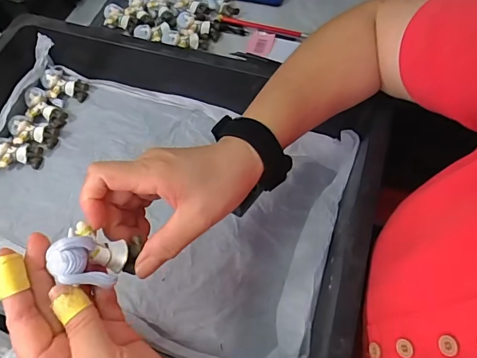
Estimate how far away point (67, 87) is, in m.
0.524
